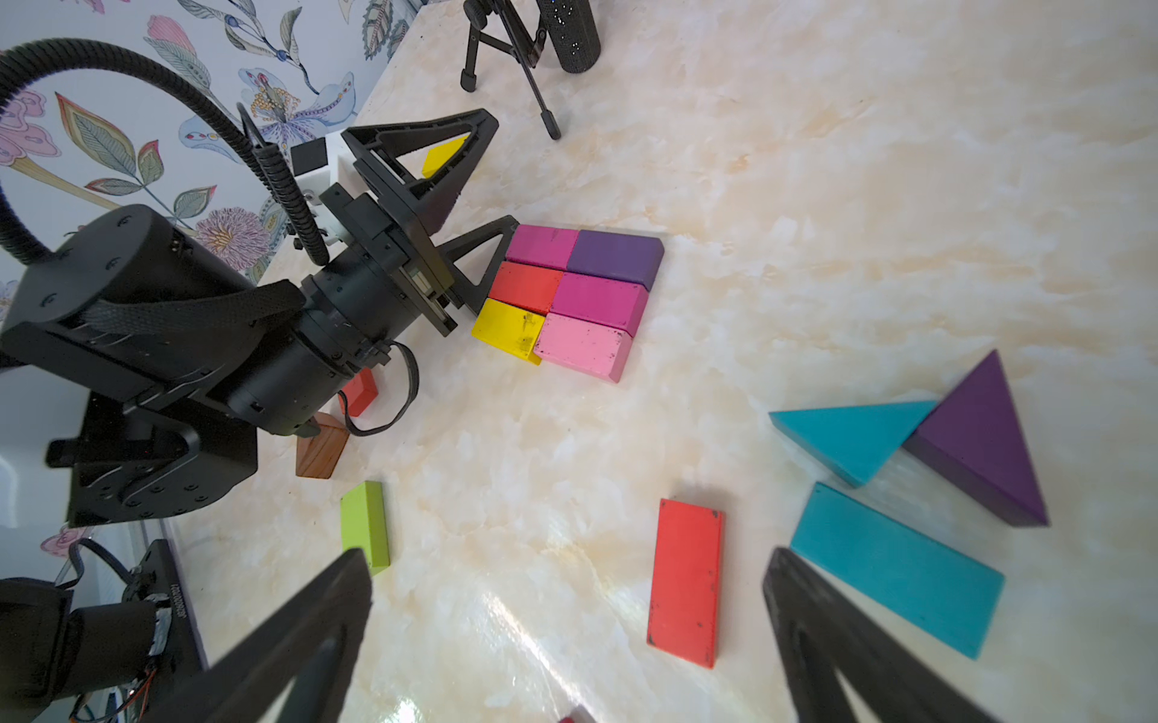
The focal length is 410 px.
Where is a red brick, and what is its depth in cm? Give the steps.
Pixel: (686, 582)
Edge pixels: (653, 581), (720, 586)
Span in pixels = √((720 - 653)² + (586 - 581)²) = 67 px
True span ≈ 3.0 cm
Distance = focal length × true span / span in pixels = 410 × 3.0 / 67 = 18.4 cm
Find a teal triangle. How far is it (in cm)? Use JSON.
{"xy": [851, 435], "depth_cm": 16.3}
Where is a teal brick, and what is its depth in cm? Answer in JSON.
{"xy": [897, 567], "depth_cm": 15.5}
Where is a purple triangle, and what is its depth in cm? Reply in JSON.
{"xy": [981, 438], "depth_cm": 14.5}
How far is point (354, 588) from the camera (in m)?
0.084
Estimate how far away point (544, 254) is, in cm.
29.8
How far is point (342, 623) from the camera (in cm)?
8.5
